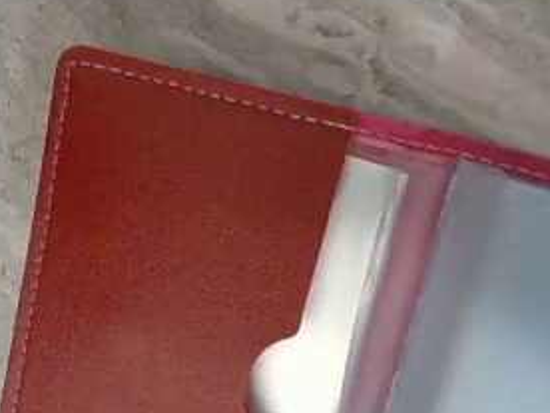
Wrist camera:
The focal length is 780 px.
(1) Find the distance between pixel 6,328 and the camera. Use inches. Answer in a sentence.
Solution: Pixel 6,328 sits about 7.6 inches away.
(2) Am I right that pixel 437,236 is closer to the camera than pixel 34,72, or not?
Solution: yes
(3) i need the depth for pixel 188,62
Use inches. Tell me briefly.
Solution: 6.3 inches from the camera.
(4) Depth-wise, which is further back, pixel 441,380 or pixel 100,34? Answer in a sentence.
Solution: Pixel 100,34 is farther.
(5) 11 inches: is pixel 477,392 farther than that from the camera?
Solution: no
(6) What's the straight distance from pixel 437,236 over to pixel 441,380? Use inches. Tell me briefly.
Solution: approx 1.0 inches
